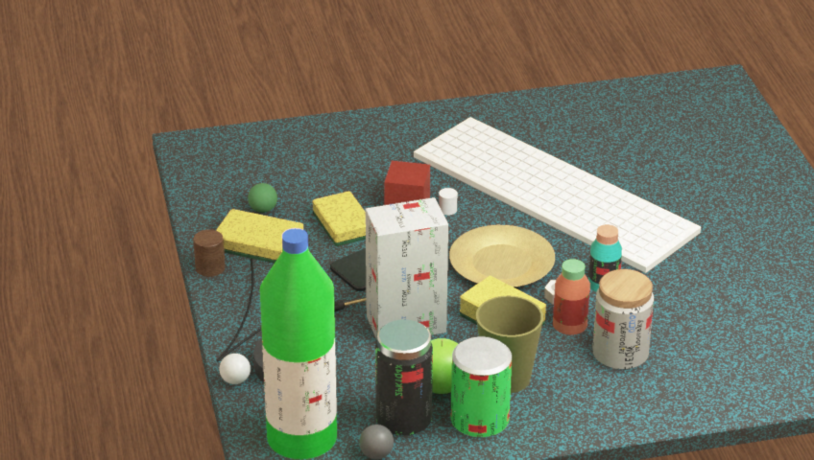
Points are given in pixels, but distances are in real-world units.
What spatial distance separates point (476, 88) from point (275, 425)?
2.398 metres

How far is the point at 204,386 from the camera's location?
13.027 feet

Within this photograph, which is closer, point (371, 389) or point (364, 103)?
point (371, 389)

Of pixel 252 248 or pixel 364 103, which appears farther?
pixel 364 103

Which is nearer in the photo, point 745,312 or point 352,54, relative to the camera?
point 745,312

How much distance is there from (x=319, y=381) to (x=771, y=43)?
278.5cm

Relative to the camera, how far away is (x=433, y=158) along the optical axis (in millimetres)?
3094

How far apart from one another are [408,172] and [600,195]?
0.926 ft

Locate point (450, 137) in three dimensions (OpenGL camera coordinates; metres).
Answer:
(0.066, 0.140, -3.136)

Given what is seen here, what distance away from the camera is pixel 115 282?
4.241 metres

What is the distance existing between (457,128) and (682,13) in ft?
6.948

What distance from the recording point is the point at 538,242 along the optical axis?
9.587 feet

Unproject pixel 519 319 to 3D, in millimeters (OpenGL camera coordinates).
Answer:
(146, -116, -2683)

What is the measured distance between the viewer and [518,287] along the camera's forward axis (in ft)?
9.381

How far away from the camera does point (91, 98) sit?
481.9 cm

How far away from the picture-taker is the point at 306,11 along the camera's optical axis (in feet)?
16.900

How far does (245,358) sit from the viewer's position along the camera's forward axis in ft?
8.782
